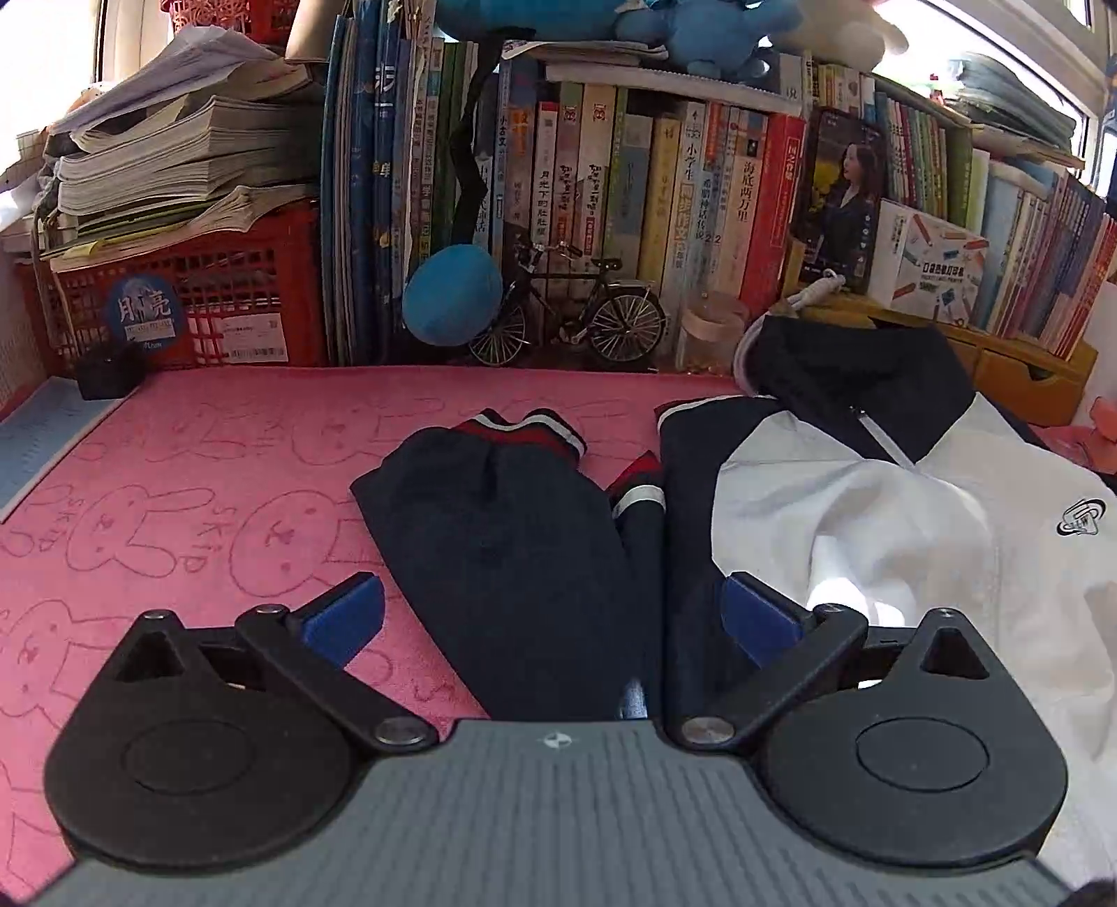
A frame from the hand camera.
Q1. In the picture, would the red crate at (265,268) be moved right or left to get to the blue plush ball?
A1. right

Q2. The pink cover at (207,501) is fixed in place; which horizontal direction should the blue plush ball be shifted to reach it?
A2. left

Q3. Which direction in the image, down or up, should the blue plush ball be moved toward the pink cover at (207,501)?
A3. down

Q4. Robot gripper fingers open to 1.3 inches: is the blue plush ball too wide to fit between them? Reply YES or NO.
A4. YES

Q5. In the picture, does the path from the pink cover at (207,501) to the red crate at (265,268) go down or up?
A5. up

